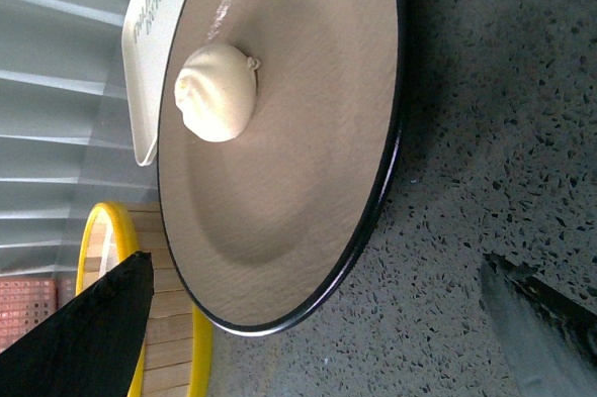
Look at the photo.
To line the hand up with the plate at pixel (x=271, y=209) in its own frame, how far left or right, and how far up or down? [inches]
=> 0.4 inches to the left and 2.2 inches down.
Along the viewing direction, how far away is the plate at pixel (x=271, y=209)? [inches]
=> Roughly 8.5 inches.
